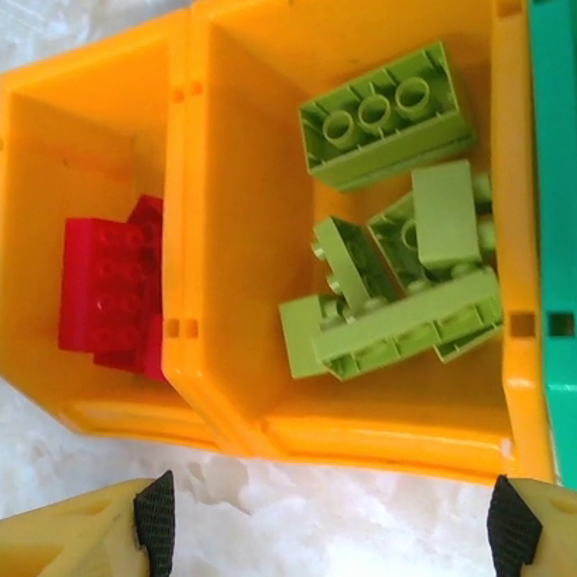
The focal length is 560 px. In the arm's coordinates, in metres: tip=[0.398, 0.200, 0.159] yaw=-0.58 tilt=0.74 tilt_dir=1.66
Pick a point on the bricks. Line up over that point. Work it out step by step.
Bricks: at (381, 117)
Going straight down, the gripper lands at: (481, 432)
Offset right in the picture ≈ -0.038 m
Offset up in the picture ≈ 0.121 m
Picture right, in the arm's axes = (cos(yaw), sin(yaw)) = (cos(-0.58), sin(-0.58)) = (0.836, -0.548)
Picture up, in the arm's axes = (-sin(yaw), cos(yaw)) = (0.548, 0.836)
Move = offset right · picture right + offset up · picture up = -0.038 · (0.836, -0.548) + 0.121 · (0.548, 0.836) = (0.035, 0.122) m
Goal = tip + move = (0.398, 0.200) + (0.035, 0.122) = (0.433, 0.322) m
Distance to move = √(0.035² + 0.122²) = 0.127 m
Lined up before the move (within 0.02 m)? 0.127 ≥ 0.02, so no
